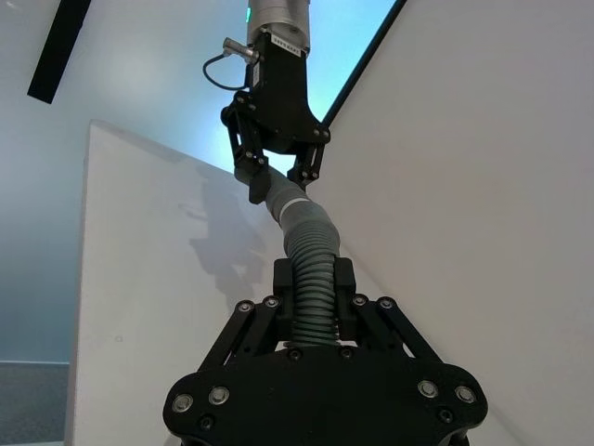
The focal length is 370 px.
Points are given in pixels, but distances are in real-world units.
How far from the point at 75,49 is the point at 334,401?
3.009ft

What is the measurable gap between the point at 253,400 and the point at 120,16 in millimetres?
891

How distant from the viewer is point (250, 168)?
25.7 centimetres

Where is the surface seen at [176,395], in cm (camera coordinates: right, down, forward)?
(-3.8, 5.4, 11.3)

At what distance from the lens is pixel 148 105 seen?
87.2 cm

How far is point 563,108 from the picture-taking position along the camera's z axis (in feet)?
1.847

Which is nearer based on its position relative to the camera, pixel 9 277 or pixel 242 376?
pixel 242 376

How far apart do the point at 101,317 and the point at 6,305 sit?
0.963m

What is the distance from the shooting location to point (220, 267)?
456 millimetres

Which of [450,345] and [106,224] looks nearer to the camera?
[106,224]

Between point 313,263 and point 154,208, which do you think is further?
point 154,208

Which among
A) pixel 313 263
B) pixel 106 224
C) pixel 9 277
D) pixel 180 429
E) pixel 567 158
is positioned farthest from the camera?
pixel 9 277

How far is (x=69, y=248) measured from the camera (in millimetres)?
975

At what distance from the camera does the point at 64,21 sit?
73.4cm

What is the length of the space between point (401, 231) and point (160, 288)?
51.7 cm

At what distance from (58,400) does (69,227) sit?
56.0cm

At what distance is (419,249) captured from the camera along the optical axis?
69.7cm

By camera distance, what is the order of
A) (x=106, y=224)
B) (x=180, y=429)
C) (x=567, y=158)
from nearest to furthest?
(x=180, y=429)
(x=106, y=224)
(x=567, y=158)

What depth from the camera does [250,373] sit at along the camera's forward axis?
0.119m

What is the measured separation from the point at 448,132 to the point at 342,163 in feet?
0.985

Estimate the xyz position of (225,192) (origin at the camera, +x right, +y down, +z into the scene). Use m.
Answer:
(-0.138, -0.057, 0.687)

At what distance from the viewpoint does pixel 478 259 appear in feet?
1.965

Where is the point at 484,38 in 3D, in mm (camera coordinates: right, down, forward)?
(363, -359, 704)
